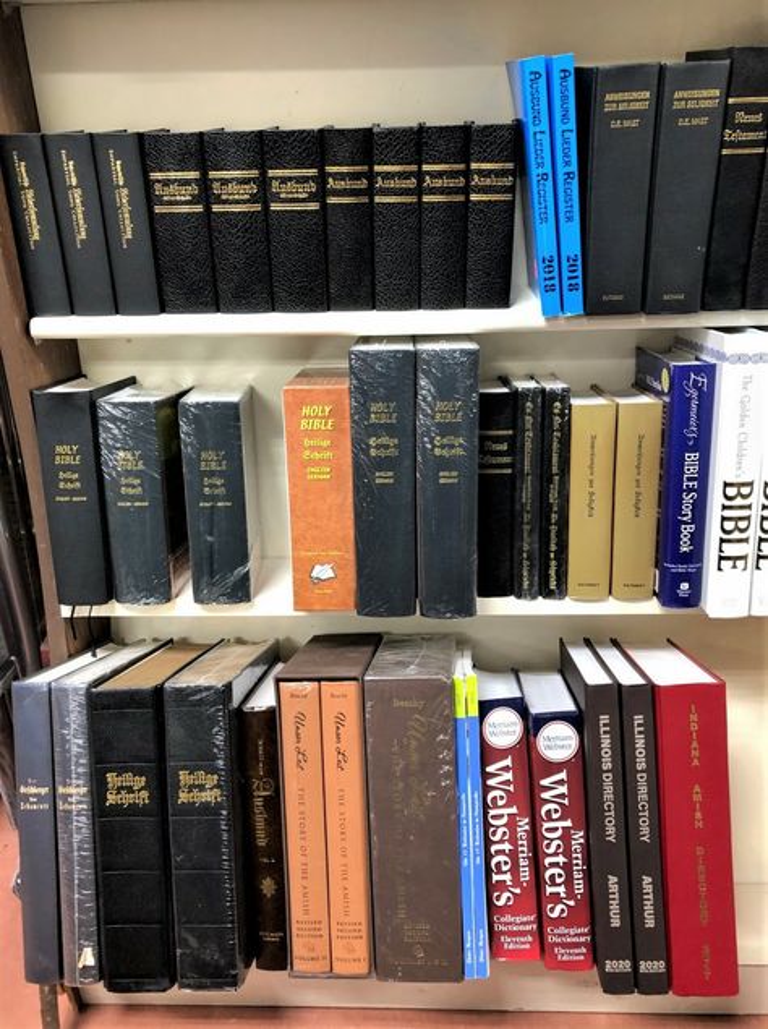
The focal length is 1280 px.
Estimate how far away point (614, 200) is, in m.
1.029
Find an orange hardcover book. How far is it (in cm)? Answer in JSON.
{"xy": [347, 827], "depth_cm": 113.8}
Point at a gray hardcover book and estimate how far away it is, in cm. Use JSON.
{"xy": [80, 809], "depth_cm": 113.7}
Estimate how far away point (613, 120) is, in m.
1.010
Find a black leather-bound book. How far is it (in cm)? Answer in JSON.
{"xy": [209, 812], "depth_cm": 112.5}
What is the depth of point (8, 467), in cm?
120.8
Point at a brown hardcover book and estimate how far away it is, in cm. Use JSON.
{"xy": [413, 807], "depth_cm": 112.4}
